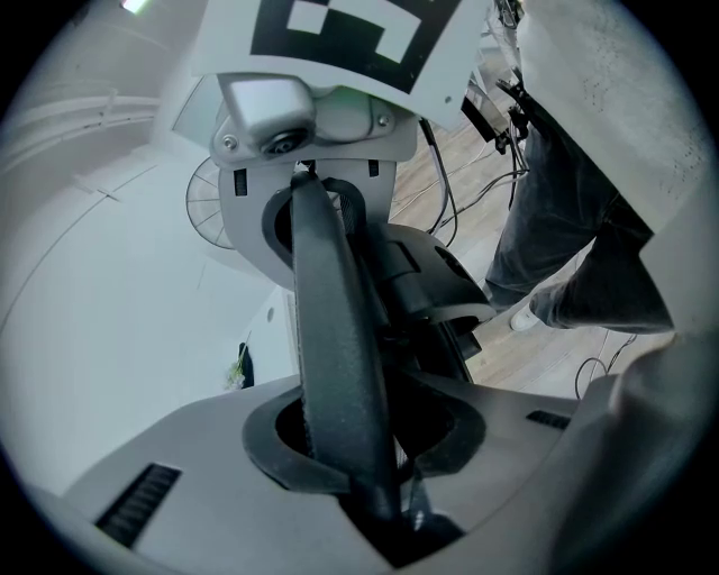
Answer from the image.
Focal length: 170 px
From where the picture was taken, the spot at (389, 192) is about 0.12 m away.
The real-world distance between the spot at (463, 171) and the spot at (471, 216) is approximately 0.57 m.
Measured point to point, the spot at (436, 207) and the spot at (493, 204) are 0.50 m apart.
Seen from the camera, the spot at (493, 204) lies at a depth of 1.09 m.
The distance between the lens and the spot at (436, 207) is 1.43 m.
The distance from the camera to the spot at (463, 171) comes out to 1.32 m.
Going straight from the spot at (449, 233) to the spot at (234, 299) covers 1.88 m.
